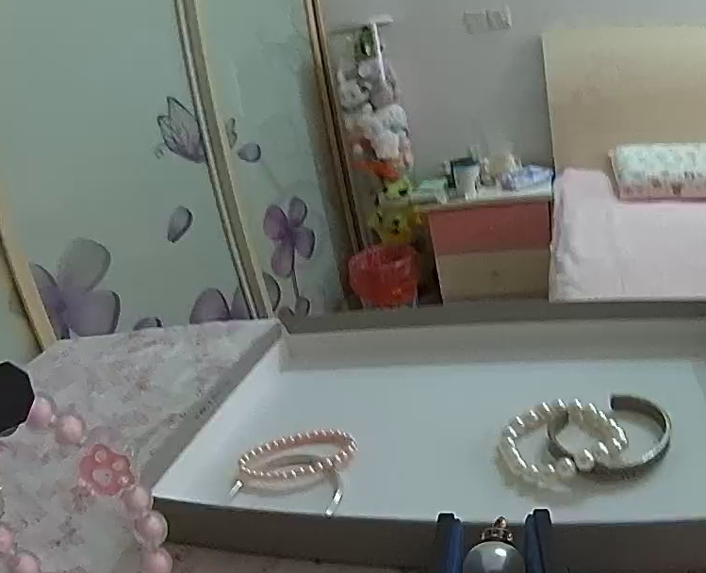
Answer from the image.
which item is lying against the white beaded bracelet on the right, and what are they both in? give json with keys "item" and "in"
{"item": "dark metal cuff bracelet", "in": "shallow tray"}
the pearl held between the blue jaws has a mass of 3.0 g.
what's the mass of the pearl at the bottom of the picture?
the pearl has a mass of 3.0 g.
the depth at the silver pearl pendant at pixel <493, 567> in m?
About 0.10 metres
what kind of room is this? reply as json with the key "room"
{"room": "bedroom"}
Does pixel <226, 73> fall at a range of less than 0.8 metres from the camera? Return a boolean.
False
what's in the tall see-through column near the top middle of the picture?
it's a pile of stuffed toys.
